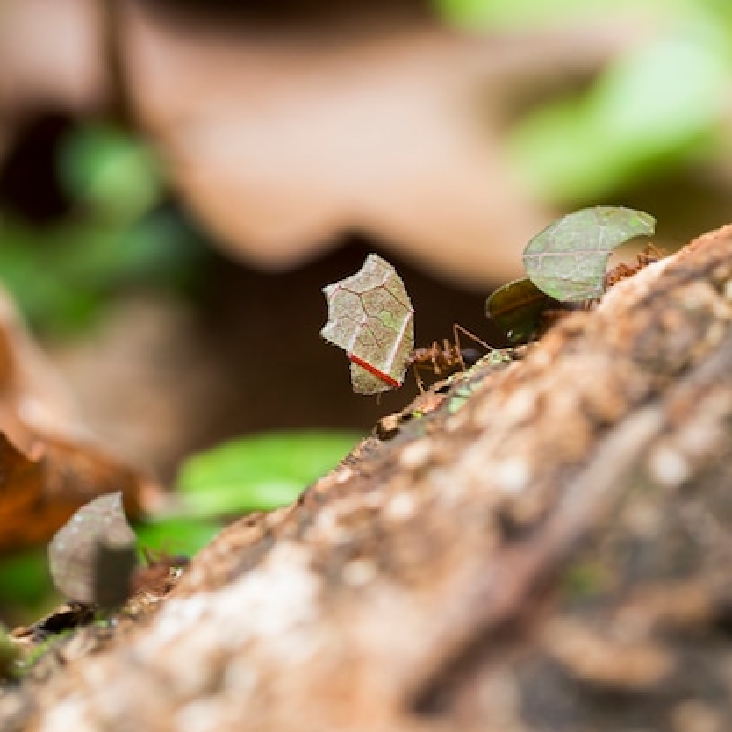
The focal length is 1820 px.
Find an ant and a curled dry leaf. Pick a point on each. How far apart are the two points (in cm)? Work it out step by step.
Ant: at (446, 355), depth ≈ 21.1 cm
Curled dry leaf: at (95, 553), depth ≈ 19.3 cm
Offset in the image plane ≈ 4.3 cm
Depth offset = 21.1 - 19.3 = 1.8 cm
Total distance = √(offset in the image plane² + depth offset²) = √(4.3² + 1.8²) = 4.7 cm
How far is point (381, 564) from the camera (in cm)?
16.9
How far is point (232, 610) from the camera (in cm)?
17.4
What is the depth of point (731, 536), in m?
0.162
